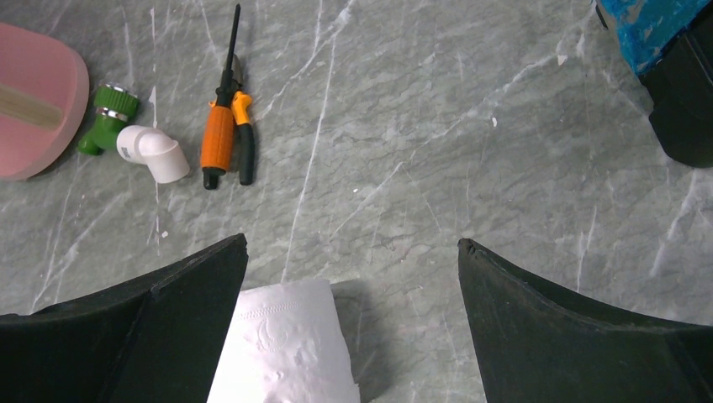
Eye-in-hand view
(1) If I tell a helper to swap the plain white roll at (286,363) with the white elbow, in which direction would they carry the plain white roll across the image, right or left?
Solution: left
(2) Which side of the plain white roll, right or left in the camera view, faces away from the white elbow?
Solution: right
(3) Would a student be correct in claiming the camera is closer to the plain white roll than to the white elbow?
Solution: yes
